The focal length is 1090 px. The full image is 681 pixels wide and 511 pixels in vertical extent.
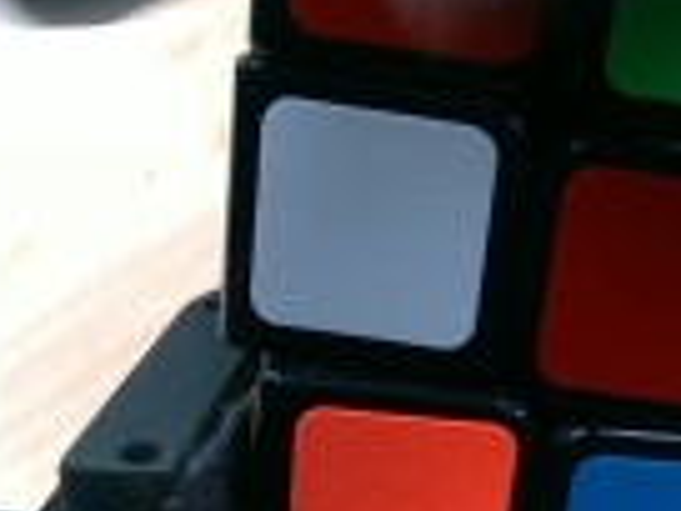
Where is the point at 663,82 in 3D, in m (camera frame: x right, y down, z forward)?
(0.021, -0.011, 0.070)

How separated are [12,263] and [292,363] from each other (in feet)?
0.876

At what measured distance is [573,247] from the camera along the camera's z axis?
7.5cm

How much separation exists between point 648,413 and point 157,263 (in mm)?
263

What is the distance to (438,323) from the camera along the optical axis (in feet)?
0.257

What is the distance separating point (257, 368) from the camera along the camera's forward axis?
0.298 feet

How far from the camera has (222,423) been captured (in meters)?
0.083

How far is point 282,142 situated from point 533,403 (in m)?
0.026

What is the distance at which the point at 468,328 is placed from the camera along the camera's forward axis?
0.078 meters

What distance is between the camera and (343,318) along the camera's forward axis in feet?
0.261

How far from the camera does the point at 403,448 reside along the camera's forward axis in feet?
0.265

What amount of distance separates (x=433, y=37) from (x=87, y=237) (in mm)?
282

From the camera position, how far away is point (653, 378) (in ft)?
0.252

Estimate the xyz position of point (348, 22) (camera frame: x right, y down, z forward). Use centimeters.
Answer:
(0.1, -1.5, 7.3)

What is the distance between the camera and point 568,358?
7.7 cm

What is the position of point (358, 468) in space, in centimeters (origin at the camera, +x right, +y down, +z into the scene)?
(0.2, 1.6, 8.2)
